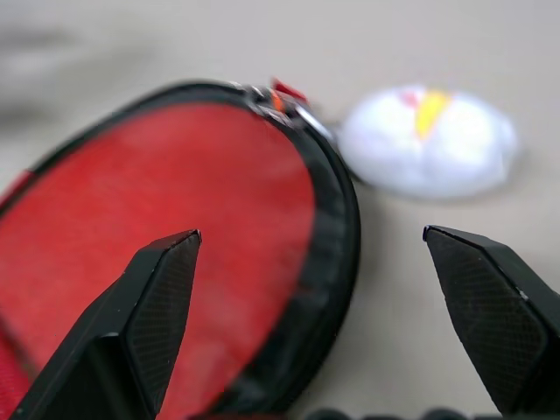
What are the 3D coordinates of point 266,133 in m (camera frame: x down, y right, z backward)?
(-0.039, -0.004, -0.176)

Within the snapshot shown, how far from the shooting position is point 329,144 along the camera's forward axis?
0.544ft

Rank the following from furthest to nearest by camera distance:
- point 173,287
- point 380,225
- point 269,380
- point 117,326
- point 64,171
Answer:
point 64,171 → point 380,225 → point 269,380 → point 173,287 → point 117,326

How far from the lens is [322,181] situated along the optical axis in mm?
152

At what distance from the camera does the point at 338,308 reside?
12.3 cm

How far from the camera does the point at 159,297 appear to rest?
71mm

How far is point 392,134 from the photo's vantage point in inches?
6.16

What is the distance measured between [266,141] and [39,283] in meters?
0.132

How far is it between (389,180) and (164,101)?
0.140 m

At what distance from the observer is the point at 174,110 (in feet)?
0.664

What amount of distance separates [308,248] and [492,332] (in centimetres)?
7.3

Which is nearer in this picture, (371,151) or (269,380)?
(269,380)

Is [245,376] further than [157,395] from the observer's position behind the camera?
Yes

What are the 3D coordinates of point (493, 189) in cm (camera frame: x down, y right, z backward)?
(-0.9, 9.6, -15.0)

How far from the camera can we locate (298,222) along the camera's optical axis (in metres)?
0.144

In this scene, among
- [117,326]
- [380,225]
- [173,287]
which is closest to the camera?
[117,326]

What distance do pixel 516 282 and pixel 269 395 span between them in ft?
0.269

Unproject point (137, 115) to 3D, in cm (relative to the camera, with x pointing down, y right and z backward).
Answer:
(-5.7, -8.3, -20.9)

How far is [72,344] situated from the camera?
0.056m

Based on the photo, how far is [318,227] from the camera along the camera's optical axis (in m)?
0.140

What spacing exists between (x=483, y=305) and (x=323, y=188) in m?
0.086

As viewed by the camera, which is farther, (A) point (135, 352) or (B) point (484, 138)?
(B) point (484, 138)
